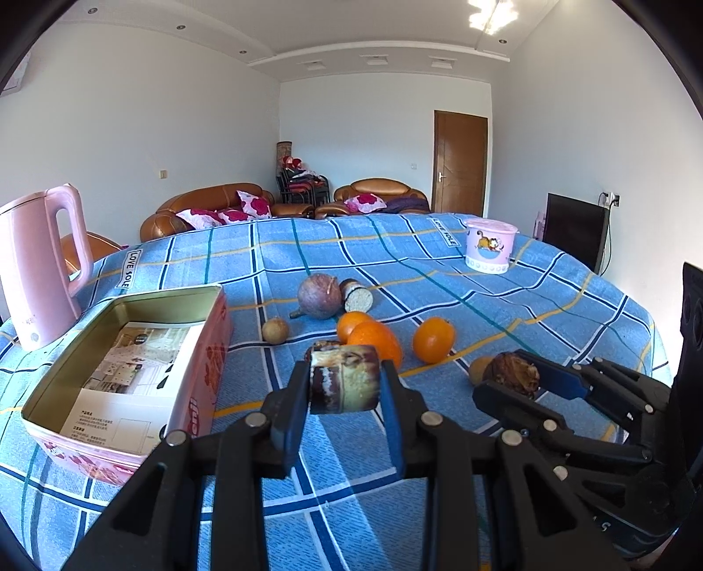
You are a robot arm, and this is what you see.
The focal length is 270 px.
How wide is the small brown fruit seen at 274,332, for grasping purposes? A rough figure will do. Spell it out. Twenty-five millimetres
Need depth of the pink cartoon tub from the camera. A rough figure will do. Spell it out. Three hundred ninety-seven millimetres
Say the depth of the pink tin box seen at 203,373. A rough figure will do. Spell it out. One hundred sixty-two millimetres
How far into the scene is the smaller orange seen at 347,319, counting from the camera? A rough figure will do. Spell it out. Two hundred thirty-three millimetres
